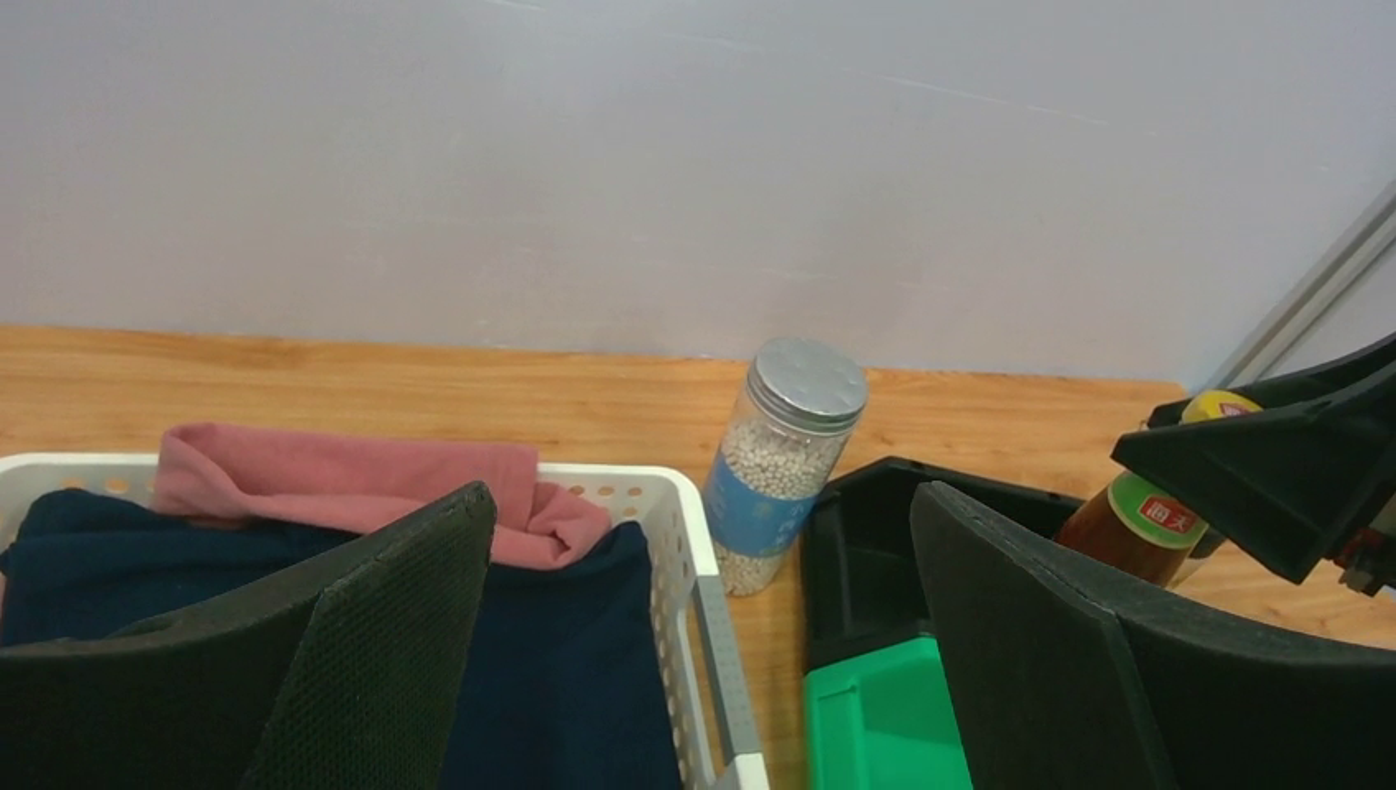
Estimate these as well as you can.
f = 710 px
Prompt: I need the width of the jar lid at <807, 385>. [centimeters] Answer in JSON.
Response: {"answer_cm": 5.4}

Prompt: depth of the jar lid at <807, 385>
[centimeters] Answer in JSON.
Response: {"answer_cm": 33.3}

